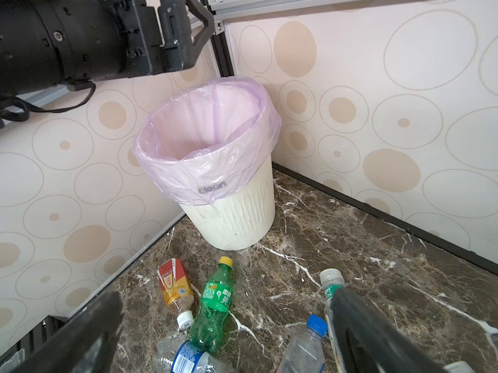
Should the gripper head left in the camera's view if it wants to get sideways closer to the Pocari bottle at pixel column 303, row 357?
Answer: no
Quick one, camera's view: which side of the Pocari bottle at pixel column 303, row 357 is farther from the gripper, right or left?
Answer: right
